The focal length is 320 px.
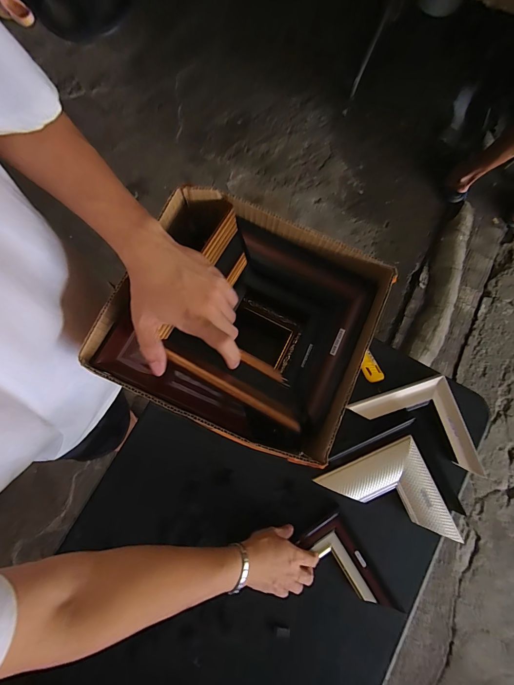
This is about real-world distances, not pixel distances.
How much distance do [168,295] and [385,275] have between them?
0.247 m

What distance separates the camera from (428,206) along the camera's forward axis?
1471 mm

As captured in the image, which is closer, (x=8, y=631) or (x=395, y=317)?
(x=8, y=631)

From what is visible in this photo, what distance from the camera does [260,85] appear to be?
1.552m

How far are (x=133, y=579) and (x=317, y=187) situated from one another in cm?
158.1

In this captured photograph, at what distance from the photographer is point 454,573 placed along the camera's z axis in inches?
48.01

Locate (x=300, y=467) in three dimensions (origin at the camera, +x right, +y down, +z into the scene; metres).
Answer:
(0.081, 0.234, 0.598)

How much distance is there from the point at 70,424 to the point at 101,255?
0.247 m

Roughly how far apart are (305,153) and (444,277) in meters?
0.854

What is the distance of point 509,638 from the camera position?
1191 millimetres

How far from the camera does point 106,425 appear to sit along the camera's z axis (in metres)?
0.616

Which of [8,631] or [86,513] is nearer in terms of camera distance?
[8,631]

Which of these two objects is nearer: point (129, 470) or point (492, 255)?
point (129, 470)

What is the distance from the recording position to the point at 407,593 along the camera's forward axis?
1.775ft

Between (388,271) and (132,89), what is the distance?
1.986 metres

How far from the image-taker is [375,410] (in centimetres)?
60.6

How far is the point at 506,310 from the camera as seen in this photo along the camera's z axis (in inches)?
56.54

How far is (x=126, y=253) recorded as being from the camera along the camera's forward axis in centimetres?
32.7

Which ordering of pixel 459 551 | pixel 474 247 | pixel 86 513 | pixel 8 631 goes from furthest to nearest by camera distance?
pixel 474 247, pixel 459 551, pixel 86 513, pixel 8 631

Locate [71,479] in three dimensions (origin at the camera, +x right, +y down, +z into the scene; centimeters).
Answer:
(-72.7, 53.8, 125.4)

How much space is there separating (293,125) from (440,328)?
1.188 meters

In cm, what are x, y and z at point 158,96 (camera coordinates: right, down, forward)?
(-50.9, -127.0, 165.0)

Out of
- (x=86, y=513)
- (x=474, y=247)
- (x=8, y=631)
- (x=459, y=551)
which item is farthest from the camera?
(x=474, y=247)
